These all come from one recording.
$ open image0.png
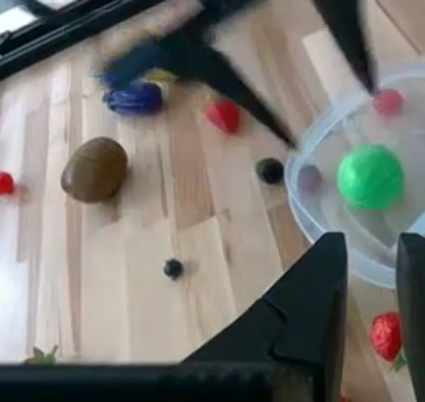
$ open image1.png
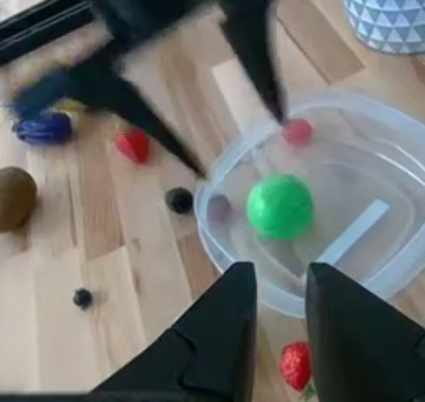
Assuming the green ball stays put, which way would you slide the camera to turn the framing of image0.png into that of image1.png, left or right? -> right
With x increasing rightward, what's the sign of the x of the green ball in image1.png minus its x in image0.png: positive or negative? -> negative
